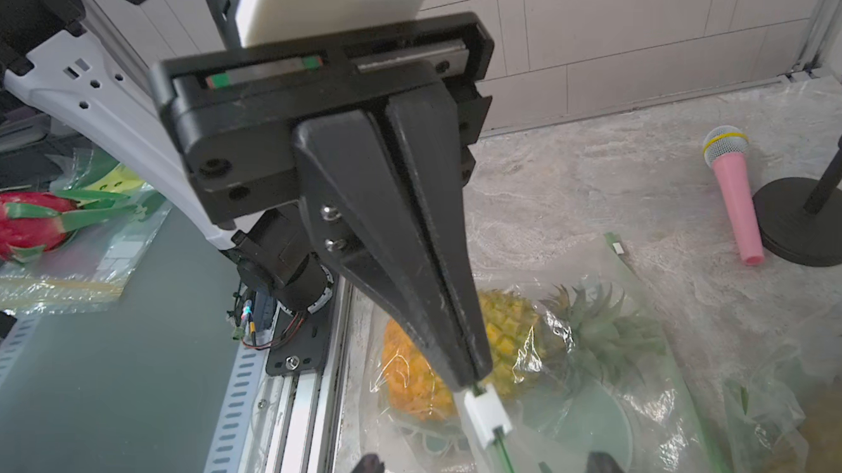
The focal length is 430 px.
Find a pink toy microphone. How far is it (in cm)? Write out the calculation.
Position in the image: (727, 144)
Endpoints: (722, 126), (741, 260)
Apparent span = sqrt((741 - 722)**2 + (260 - 126)**2) = 135 px
Actual span ~ 16.4 cm
Distance = focal length * actual span / apparent span = 430 * 16.4 / 135 = 52.2 cm
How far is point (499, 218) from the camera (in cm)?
59.1
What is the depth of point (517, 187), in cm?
61.8
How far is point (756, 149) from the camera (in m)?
0.58
